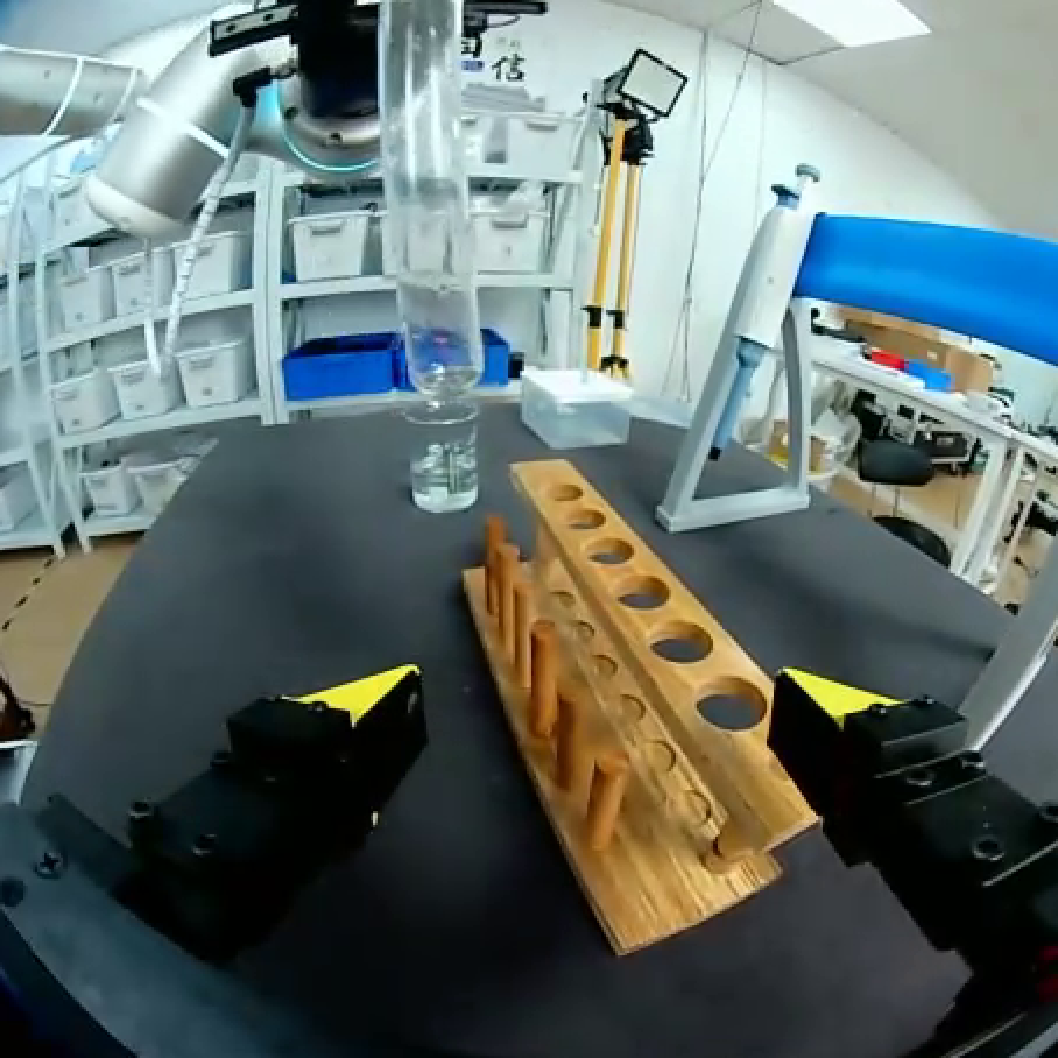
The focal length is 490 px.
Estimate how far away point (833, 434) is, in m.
2.702
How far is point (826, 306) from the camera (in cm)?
295.9
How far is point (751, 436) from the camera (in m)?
3.004
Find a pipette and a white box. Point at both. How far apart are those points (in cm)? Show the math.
Pipette: pixel (753, 311), depth ≈ 30.3 cm
White box: pixel (576, 401), depth ≈ 54.2 cm
Gap in the image plane ≈ 13.1 cm
Depth gap = 54.2 − 30.3 = 23.9 cm
Distance = √(gap in the image plane² + depth gap²) = √(13.1² + 23.9²) = 27.3 cm
